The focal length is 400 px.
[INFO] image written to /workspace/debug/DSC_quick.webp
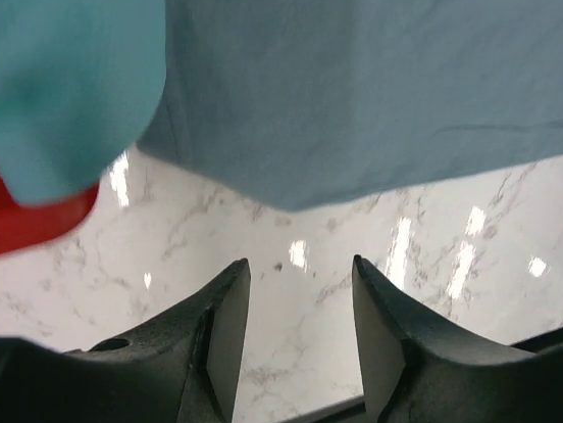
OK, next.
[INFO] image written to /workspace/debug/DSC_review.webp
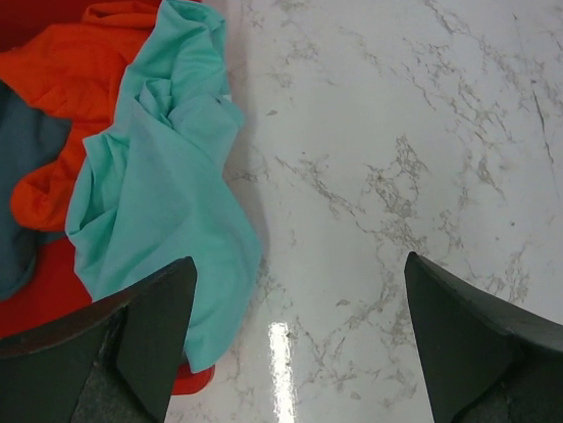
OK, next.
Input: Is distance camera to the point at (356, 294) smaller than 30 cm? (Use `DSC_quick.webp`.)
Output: Yes
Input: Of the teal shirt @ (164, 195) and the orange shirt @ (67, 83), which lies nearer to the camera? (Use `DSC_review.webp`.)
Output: teal shirt
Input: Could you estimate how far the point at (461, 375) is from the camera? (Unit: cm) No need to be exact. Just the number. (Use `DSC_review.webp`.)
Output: 10
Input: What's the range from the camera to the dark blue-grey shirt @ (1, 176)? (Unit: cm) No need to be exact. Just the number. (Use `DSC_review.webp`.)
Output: 42
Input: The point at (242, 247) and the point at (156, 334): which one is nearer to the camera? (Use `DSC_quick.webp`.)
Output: point at (156, 334)
